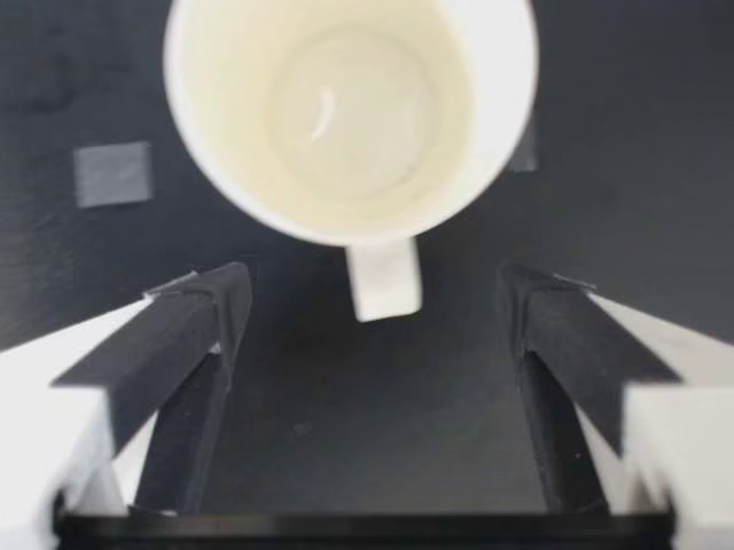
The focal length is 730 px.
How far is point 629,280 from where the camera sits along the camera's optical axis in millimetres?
250

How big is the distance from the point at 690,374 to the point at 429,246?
176 mm

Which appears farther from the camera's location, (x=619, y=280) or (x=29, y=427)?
(x=619, y=280)

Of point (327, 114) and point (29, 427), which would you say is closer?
point (29, 427)

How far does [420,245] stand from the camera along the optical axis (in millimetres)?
246

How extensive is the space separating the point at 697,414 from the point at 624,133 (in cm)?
20.1

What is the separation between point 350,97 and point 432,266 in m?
0.062

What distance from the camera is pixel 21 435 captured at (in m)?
0.064

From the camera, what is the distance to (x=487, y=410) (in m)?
0.253

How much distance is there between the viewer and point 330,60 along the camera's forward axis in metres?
0.236

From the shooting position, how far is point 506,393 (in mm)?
253

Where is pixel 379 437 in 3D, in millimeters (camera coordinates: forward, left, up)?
(252, -5, -52)

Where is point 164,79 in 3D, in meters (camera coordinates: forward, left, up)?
(0.239, 0.065, 0.068)

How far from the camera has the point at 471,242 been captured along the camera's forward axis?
248mm

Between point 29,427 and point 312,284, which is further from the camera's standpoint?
point 312,284

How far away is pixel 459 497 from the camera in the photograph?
0.255 metres

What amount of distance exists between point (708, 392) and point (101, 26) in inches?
8.92

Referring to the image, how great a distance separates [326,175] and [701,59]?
13.2 cm

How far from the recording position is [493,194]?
0.247 metres

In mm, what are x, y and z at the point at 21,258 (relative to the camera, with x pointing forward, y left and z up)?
(241, 113, 9)

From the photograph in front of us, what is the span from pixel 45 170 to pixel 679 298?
218mm
